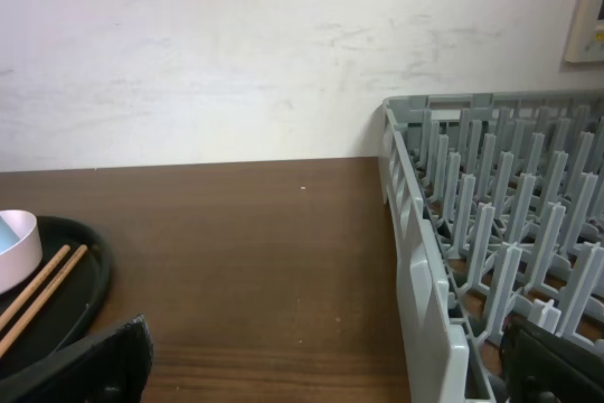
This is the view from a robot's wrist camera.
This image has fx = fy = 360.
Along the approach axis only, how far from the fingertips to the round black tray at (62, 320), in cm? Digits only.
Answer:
17.9
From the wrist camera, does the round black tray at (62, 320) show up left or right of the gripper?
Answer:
left
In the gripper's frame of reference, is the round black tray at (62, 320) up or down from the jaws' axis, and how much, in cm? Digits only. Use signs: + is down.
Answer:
16.5
